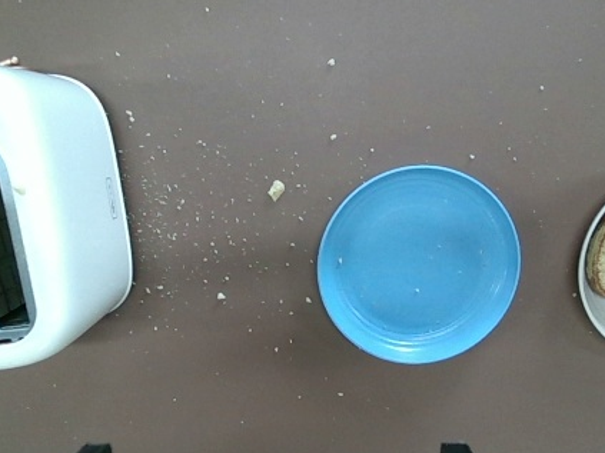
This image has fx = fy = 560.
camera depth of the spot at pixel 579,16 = 52.0cm
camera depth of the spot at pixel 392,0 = 51.7cm
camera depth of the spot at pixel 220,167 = 54.2cm
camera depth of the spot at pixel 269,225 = 55.2cm
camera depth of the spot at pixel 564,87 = 53.0cm
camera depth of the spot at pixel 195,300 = 56.4cm
